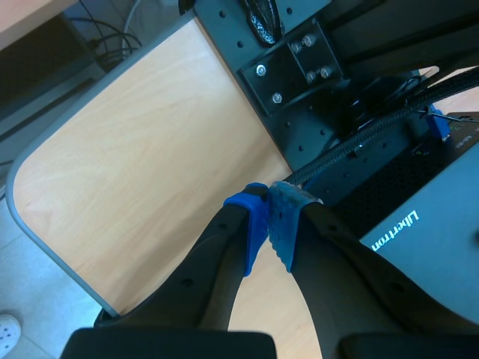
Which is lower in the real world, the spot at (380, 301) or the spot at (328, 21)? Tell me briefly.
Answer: It's the spot at (328, 21).
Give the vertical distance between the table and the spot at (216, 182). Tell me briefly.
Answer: Its height is 0.0 centimetres.
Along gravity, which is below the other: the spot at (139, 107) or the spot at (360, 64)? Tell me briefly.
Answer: The spot at (139, 107) is lower.
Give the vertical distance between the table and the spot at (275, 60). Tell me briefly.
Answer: Its height is 1.9 centimetres.
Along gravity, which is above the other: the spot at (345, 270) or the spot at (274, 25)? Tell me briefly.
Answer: The spot at (345, 270) is higher.
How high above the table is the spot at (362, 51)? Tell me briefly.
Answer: It's 9.5 centimetres up.
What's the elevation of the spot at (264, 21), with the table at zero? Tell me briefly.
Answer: Its height is 1.8 centimetres.
